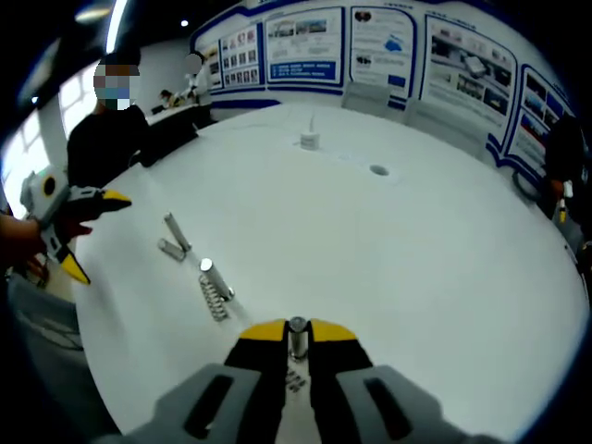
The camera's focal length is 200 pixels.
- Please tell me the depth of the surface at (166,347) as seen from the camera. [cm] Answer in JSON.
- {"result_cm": 13.5}
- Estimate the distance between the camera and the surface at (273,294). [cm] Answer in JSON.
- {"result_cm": 18.6}
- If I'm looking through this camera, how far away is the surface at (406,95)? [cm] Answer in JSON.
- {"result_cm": 134.8}
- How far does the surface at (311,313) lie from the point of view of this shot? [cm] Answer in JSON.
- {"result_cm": 17.1}
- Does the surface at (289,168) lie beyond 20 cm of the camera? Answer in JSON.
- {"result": true}
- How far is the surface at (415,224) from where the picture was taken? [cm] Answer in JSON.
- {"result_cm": 25.4}
